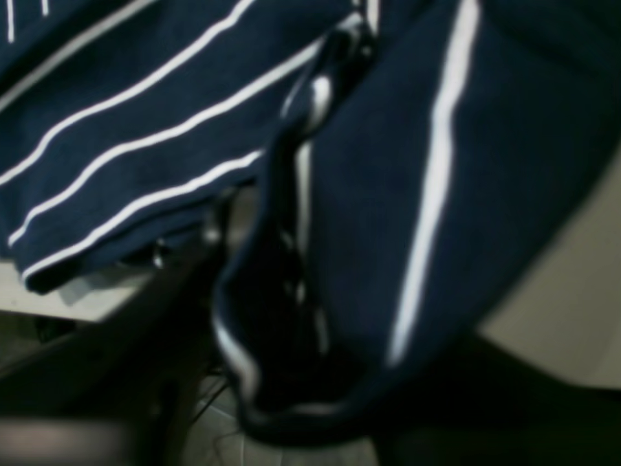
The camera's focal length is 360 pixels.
The camera sees the spot at (598,380) at a depth of 4.5 inches.
From the lens, the spot at (612,358) is about 4.4 inches away.
The distance from the spot at (614,222) to the spot at (577,361) is 1.7 inches.
